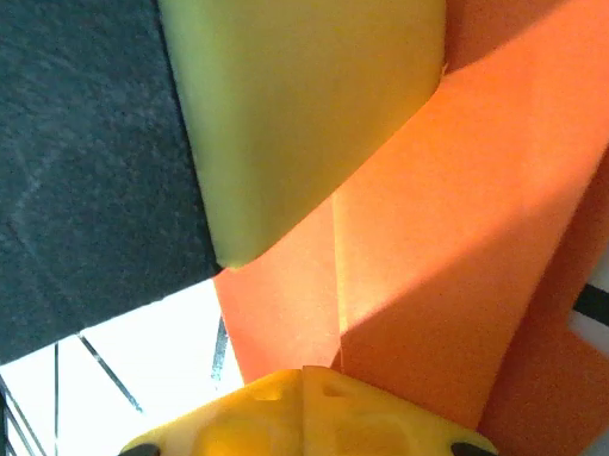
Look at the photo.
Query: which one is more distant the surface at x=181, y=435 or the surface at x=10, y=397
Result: the surface at x=10, y=397
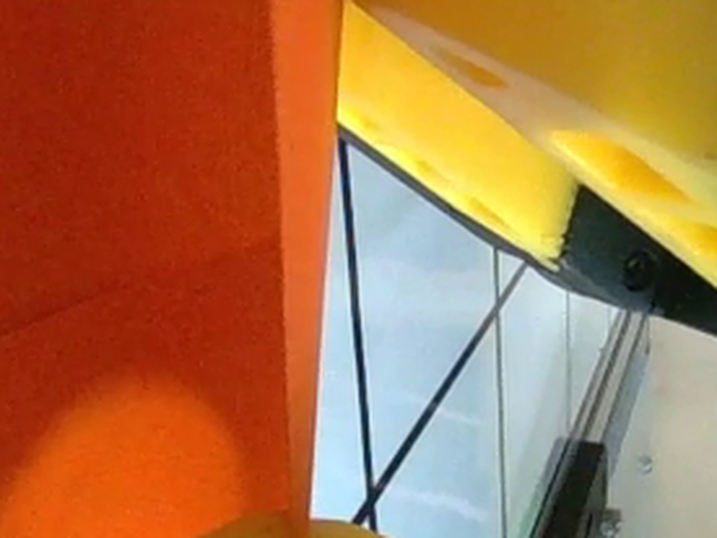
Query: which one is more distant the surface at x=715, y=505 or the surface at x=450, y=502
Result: the surface at x=715, y=505
